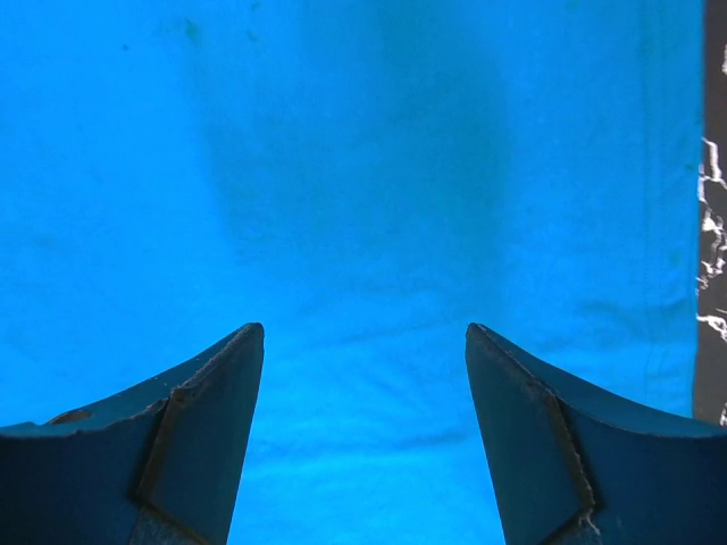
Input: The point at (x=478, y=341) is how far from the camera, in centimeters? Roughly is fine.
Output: 13 cm.
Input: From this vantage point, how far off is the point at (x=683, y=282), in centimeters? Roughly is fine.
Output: 22 cm.
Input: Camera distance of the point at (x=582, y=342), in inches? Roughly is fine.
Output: 9 in.
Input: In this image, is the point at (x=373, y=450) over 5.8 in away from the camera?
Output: Yes.
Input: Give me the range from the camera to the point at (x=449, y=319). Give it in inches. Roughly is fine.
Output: 9 in.
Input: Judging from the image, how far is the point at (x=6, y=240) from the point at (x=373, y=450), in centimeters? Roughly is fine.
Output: 23 cm.
